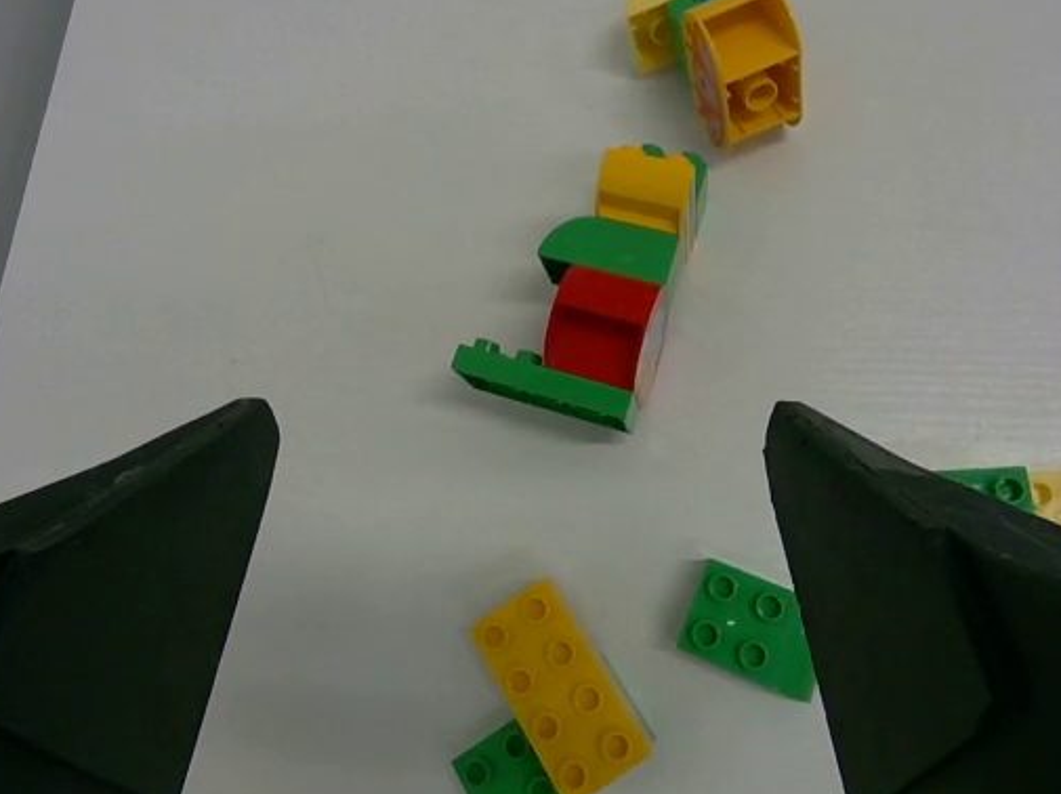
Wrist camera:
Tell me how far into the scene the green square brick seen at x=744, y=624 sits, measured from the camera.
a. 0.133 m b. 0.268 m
b.
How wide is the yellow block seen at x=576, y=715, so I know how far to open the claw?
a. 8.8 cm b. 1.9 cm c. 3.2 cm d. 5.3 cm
c.
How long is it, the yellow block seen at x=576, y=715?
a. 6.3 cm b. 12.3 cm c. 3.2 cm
a.
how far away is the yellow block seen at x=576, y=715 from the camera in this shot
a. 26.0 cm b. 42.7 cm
a.
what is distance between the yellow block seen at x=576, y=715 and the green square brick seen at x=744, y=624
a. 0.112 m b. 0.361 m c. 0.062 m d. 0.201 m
c.
